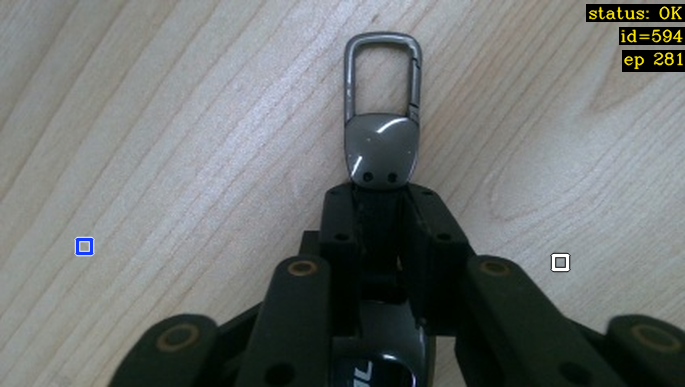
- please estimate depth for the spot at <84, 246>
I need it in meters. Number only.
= 0.114
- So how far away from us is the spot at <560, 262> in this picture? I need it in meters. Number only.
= 0.113
